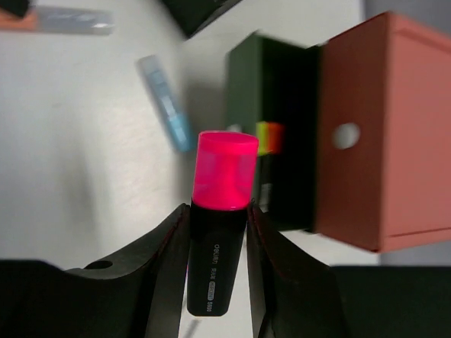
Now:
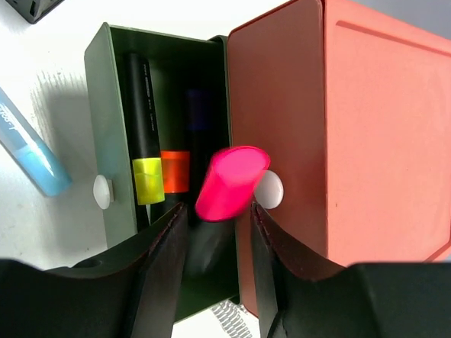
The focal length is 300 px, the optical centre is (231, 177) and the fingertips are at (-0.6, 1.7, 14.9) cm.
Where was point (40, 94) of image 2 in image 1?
[186, 84]
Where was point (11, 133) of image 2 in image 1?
[168, 106]
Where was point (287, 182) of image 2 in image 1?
[362, 128]
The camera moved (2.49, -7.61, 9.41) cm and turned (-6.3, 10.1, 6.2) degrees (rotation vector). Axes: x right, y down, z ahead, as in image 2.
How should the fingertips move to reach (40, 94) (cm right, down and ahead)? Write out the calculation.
In image 1: (186, 84)
Lens distortion: small
Without the rotation = (186, 84) rotated by (6.3, -10.1, -6.2) degrees = (114, 50)
Disparity in x = 114 - 40 = 74 px
Pixels from centre = 114 - 231 = -117 px
Depth = (focal length × move right - pixels from centre × move ahead) / disparity = (300 × 2.49 - (-117) × 9.41) / 74 = (747 - (-1100.97)) / 74 = 1847.97 / 74 = 25.0 cm
Right of the camera ≈ -16.1 cm
Down from the camera ≈ -7.1 cm
Offset = (right, down, depth) - fingertips = (-16.1, -7.1, 25.0) - (-0.6, 1.7, 14.9) = (-15.5, -8.8, 10.1) cm
Between the fingers? no
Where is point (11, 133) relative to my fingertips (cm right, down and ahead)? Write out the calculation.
In image 1: (168, 106)
Lens distortion: small
Without the rotation = (168, 106) rotated by (6.3, -10.1, -6.2) degrees = (97, 76)
Disparity in x = 97 - 11 = 86 px
Pixels from centre = 97 - 231 = -134 px
Depth = (focal length × move right - pixels from centre × move ahead) / disparity = (300 × 2.49 - (-134) × 9.41) / 86 = (747 - (-1260.94)) / 86 = 2007.94 / 86 = 23.3 cm
Right of the camera ≈ -17.3 cm
Down from the camera ≈ -3.5 cm
Offset = (right, down, depth) - fingertips = (-17.3, -3.5, 23.3) - (-0.6, 1.7, 14.9) = (-16.7, -5.2, 8.4) cm
Between the fingers? no
